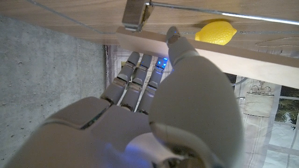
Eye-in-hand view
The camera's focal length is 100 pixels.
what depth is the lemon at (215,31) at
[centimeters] 24.6 cm.
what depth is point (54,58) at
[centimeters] 48.4 cm.
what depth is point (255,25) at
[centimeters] 26.2 cm.
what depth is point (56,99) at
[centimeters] 51.1 cm.
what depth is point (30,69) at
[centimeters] 40.6 cm.
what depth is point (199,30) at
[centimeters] 31.9 cm.
